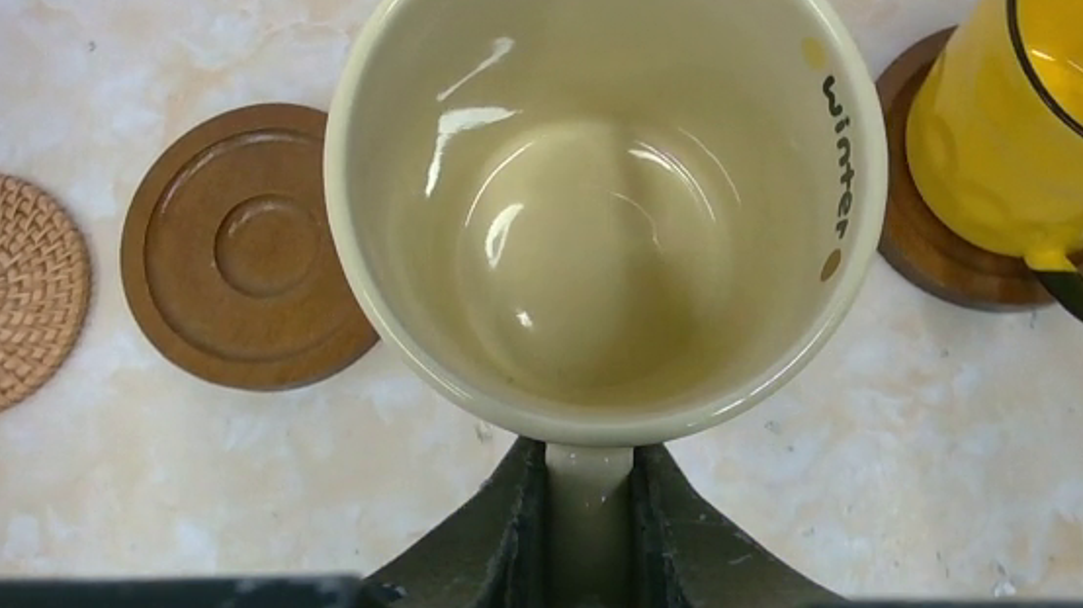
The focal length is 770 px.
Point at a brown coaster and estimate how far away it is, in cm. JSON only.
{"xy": [233, 280], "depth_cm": 28.3}
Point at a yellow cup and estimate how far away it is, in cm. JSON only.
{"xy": [1054, 139], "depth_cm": 19.5}
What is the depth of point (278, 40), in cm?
30.4
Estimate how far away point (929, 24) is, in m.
0.29
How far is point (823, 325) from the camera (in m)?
0.10
